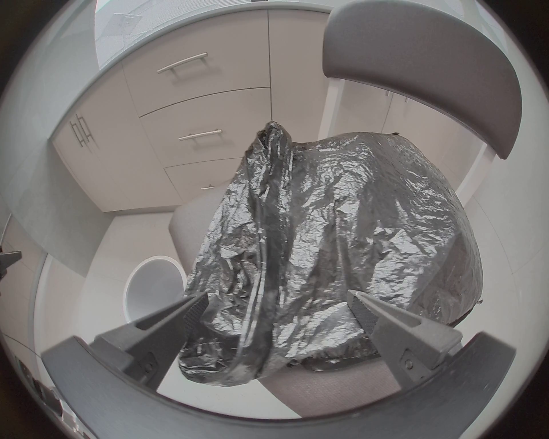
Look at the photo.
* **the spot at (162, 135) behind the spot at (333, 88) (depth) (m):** 0.149
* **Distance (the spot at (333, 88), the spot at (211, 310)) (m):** 0.426
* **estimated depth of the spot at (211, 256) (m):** 0.130
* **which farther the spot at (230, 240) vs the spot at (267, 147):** spot at (267, 147)
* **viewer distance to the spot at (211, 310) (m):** 0.092
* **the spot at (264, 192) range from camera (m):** 0.180
